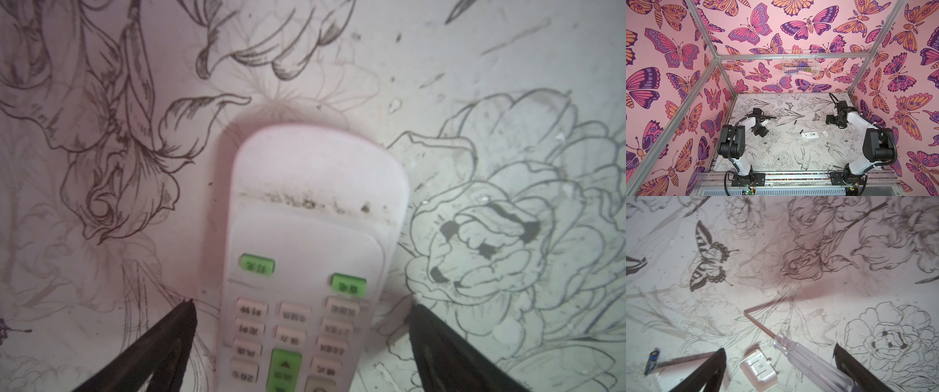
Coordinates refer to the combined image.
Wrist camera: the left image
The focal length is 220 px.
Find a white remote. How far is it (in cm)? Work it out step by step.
Pixel: (315, 221)
Edges: (224, 255), (389, 269)
Span in the image = sqrt((389 - 224)^2 + (269 - 255)^2) = 166 px
Actual span ≈ 5.5 cm
Distance = focal length * actual span / span in the image = 220 * 5.5 / 166 = 7.3 cm
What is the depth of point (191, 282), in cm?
10.0
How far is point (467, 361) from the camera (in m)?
0.06
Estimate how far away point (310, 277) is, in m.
0.07
